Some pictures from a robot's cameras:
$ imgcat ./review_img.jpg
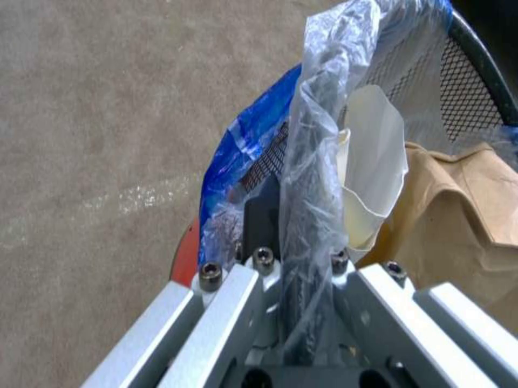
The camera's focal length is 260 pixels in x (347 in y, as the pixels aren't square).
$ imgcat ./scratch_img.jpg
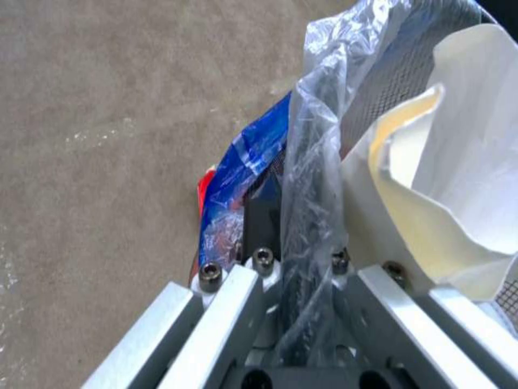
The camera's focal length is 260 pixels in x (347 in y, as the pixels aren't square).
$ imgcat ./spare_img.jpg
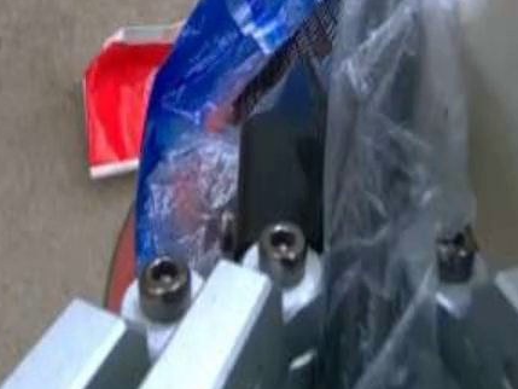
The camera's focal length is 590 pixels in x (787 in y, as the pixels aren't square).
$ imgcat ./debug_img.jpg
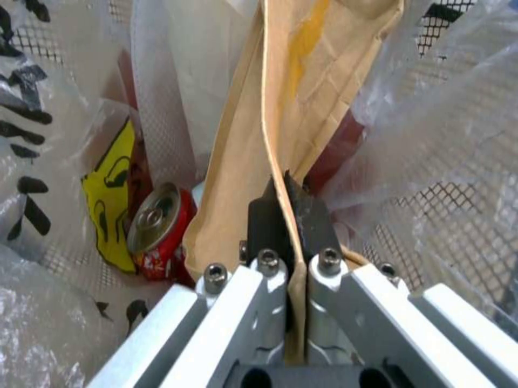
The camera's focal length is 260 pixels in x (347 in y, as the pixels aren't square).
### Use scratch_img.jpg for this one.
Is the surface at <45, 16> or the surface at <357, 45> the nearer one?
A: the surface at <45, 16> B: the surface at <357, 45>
B

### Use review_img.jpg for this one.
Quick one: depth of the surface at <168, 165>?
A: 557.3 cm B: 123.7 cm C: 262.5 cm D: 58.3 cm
D

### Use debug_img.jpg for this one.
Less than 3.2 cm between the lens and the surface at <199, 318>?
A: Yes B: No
B

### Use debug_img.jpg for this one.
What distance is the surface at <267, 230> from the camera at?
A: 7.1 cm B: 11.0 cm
B

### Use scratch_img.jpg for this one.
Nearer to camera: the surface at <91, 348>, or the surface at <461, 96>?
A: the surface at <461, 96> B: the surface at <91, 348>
A

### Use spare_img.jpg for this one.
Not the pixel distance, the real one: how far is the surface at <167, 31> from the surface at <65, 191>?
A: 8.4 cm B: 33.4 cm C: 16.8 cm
C

